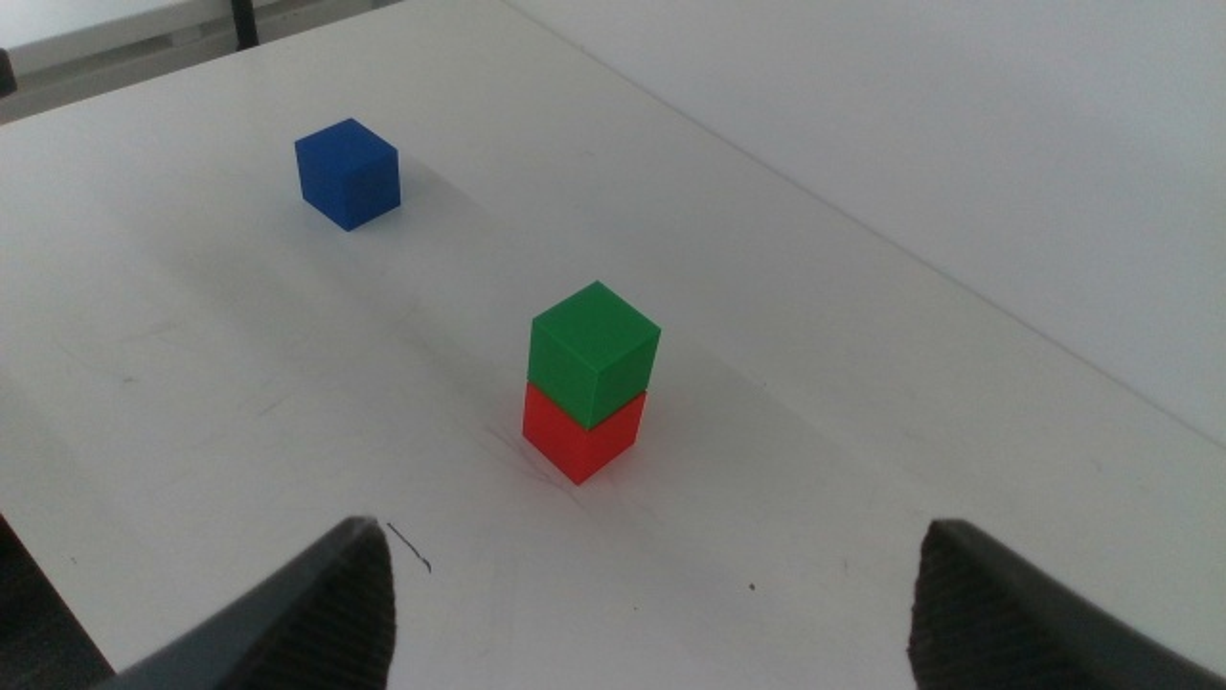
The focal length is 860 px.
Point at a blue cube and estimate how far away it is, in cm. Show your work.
Location: (347, 160)
Edge pixels: (329, 126), (369, 220)
Size in pixels = sqrt((369 - 329)**2 + (220 - 126)**2) = 102 px
True size ~ 7.0 cm
Distance from the camera = focal length * true size / size in pixels = 860 * 7.0 / 102 = 59.0 cm
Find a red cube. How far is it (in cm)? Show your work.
Location: (581, 449)
Edge pixels: (523, 432), (635, 439)
Size in pixels = sqrt((635 - 523)**2 + (439 - 432)**2) = 112 px
True size ~ 6.8 cm
Distance from the camera = focal length * true size / size in pixels = 860 * 6.8 / 112 = 52.2 cm
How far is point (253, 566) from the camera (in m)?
0.45
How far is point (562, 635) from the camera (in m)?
0.45
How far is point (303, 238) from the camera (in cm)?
61.9
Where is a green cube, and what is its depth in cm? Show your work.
Location: (594, 336)
Edge pixels: (546, 312), (638, 392)
Size in pixels = sqrt((638 - 546)**2 + (392 - 312)**2) = 122 px
True size ~ 7.0 cm
Distance from the camera = focal length * true size / size in pixels = 860 * 7.0 / 122 = 49.3 cm
